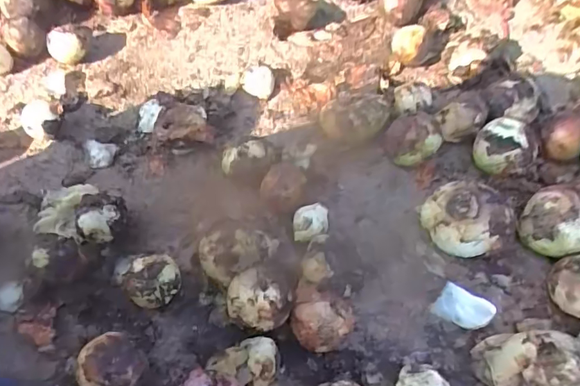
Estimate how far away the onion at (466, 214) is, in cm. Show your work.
Edge pixels: (419, 218), (514, 218)
Physical size ≈ 10.2 cm
Size in pixels = 514 - 419 = 95 px
Focal length ≈ 470 px
Depth = focal length · physical size / size in pixels = 470 · 10.2 / 95 = 50.5 cm
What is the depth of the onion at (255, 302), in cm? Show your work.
Edge pixels: (260, 264), (260, 332)
Physical size ≈ 6.7 cm
Size in pixels = 332 - 264 = 68 px
Depth = focal length · physical size / size in pixels = 470 · 6.7 / 68 = 46.3 cm
